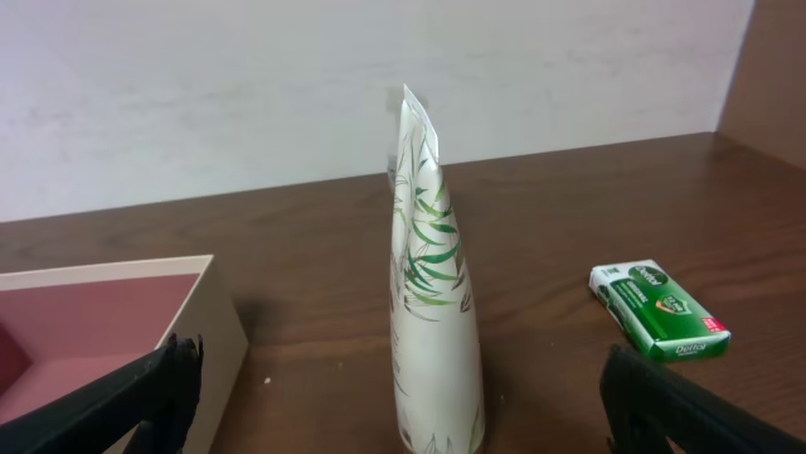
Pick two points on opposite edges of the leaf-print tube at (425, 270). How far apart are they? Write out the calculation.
Actual size ≈ 3.2 cm
Edge pixels: (392, 273), (466, 268)
Size in pixels = sqrt((466 - 392)^2 + (273 - 268)^2) = 74 px
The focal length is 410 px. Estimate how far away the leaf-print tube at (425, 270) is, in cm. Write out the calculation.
Distance from the camera = focal length * actual size / size in pixels = 410 * 3.2 / 74 = 17.7 cm
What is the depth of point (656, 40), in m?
0.540
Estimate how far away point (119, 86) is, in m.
0.514
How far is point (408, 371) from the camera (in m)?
0.189
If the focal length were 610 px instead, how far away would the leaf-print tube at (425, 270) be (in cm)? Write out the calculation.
Distance from the camera = focal length * actual size / size in pixels = 610 * 3.2 / 74 = 26.4 cm
